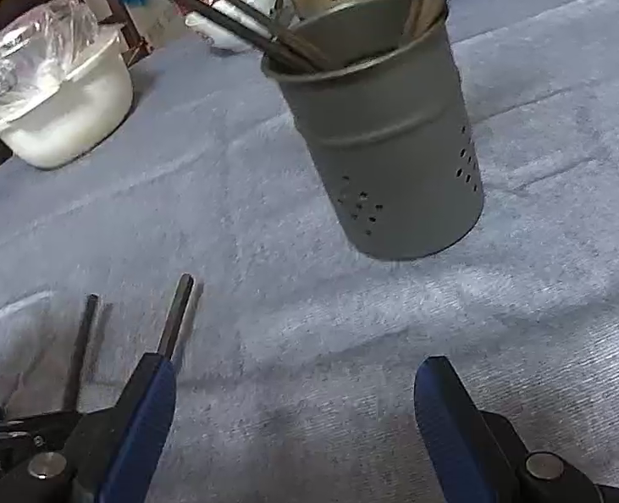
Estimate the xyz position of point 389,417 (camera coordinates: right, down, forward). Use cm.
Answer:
(3.0, 6.2, 18.5)

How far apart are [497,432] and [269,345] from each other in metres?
0.15

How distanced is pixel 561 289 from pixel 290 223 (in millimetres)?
152

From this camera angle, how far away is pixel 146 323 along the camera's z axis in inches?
10.77

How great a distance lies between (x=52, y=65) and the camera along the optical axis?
43.7cm

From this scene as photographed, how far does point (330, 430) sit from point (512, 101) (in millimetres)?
225

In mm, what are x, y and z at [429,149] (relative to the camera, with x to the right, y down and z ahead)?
(48, -40, 201)

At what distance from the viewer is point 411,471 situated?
16.7 cm

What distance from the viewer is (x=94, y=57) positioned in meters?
0.46

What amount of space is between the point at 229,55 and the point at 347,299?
409 mm

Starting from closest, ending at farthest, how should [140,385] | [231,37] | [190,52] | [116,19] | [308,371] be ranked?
[140,385] → [308,371] → [231,37] → [190,52] → [116,19]

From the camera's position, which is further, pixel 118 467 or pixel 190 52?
pixel 190 52

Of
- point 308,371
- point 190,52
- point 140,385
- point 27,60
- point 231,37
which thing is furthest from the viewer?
point 190,52

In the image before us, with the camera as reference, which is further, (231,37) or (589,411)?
(231,37)

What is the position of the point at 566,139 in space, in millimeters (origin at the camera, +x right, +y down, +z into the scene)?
(141, -59, 254)

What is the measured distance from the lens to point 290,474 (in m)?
0.18

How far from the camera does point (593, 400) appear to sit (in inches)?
6.16

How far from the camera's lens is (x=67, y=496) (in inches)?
2.83

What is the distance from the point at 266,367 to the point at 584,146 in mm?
197

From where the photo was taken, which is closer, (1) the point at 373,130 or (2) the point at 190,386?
(1) the point at 373,130

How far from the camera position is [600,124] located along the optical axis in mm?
251

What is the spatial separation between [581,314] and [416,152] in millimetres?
92

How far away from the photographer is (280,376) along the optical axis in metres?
0.22
